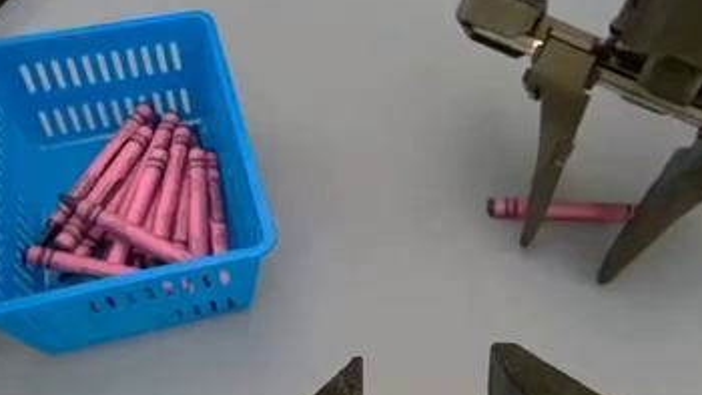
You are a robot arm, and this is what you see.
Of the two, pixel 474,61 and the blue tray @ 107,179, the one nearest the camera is the blue tray @ 107,179.
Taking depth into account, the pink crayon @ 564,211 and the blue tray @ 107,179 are 8.6in apart.
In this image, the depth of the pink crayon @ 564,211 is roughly 12.5in.
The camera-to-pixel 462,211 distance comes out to 12.7in.
